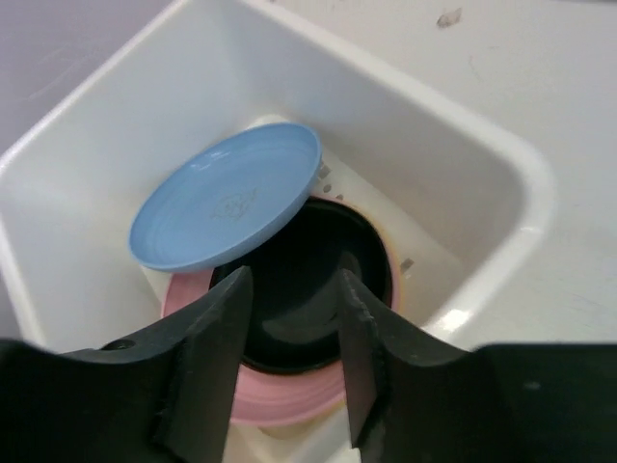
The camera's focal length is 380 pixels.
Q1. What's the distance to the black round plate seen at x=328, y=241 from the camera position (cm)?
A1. 31.3 centimetres.

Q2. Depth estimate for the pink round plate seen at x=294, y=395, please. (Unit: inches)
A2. 10.4 inches.

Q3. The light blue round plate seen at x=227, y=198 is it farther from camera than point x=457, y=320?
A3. Yes.

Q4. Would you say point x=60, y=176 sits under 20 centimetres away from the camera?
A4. No.

